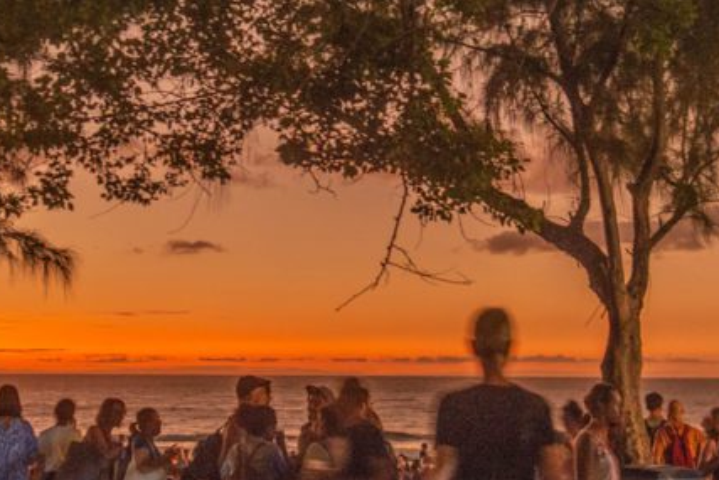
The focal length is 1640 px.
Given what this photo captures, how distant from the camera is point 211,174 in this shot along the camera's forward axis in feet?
45.3

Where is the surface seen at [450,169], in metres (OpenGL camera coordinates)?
(0.77, 0.60, -13.82)

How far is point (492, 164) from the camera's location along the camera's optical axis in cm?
1452

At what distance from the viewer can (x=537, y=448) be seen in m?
5.55

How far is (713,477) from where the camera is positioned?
13.6m

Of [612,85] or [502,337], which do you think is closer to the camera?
[502,337]

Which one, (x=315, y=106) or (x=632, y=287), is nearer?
(x=315, y=106)

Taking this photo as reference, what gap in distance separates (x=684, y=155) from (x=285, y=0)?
9391 mm

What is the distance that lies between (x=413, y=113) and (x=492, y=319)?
251 inches

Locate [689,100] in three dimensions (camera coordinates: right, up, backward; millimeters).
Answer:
(3700, 1569, -18403)

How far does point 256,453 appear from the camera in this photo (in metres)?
10.5

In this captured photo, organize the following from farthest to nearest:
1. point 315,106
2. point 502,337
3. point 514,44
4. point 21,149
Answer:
point 514,44, point 21,149, point 315,106, point 502,337

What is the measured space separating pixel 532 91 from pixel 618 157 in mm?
1531

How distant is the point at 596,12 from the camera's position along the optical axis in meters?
16.7

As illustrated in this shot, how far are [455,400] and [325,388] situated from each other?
7260mm

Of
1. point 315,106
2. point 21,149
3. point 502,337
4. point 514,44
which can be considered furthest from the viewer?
point 514,44

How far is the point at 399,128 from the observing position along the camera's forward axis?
12.4 meters

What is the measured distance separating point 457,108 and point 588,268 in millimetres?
5239

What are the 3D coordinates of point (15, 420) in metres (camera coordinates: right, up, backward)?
(-2.58, -1.35, -12.39)

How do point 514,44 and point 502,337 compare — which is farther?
point 514,44

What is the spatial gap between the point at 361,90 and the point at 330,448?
2508 millimetres

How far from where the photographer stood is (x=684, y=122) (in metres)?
19.0

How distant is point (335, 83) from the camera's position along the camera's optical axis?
10372 millimetres
